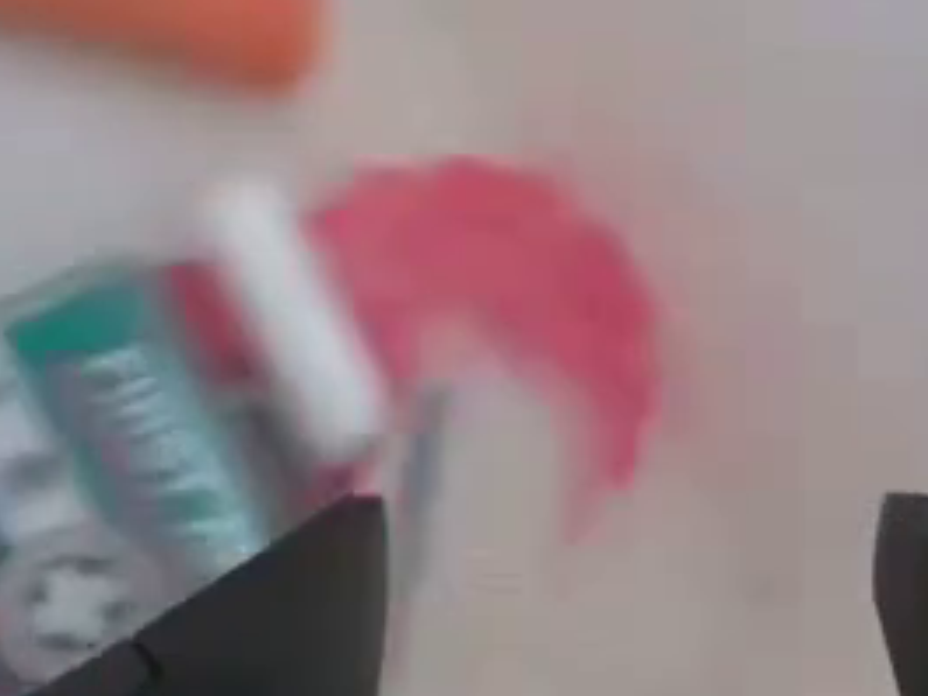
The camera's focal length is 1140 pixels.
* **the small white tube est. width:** 1.0 inches
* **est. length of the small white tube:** 3.1 inches
